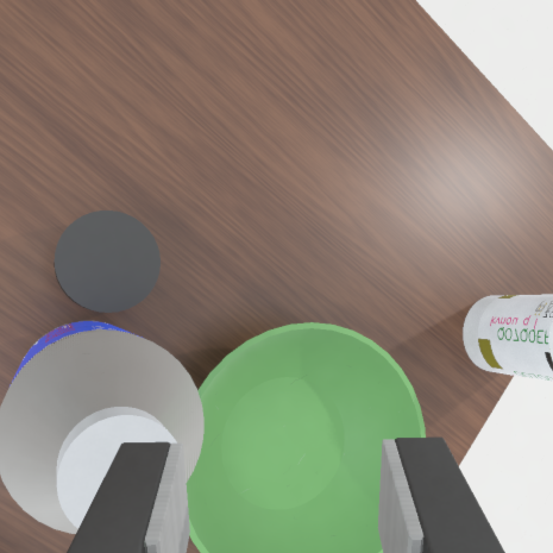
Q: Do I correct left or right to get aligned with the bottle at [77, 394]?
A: That's left.
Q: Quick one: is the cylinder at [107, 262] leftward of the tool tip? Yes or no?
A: yes
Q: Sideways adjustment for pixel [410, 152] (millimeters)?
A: For pixel [410, 152]: 83 millimeters to the right.
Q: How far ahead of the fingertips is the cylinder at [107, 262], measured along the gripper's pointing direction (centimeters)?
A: Still 17.9 centimeters.
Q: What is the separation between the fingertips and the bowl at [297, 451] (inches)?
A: Around 9.4 inches, I'd say.
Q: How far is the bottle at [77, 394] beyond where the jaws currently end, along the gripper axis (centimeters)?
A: 5.4 centimeters.
